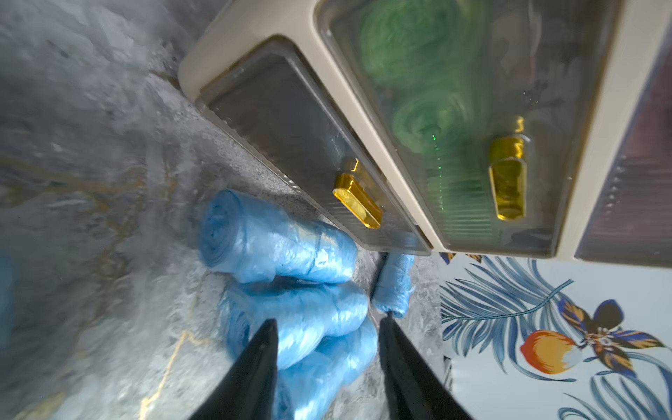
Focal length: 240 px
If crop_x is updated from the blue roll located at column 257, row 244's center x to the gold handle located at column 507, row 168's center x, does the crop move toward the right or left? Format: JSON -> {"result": "right"}
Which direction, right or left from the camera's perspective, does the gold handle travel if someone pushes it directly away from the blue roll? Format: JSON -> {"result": "right"}
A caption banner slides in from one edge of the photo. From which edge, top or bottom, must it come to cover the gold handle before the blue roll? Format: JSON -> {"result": "top"}
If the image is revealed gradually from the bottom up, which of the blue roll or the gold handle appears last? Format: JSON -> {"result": "the gold handle"}
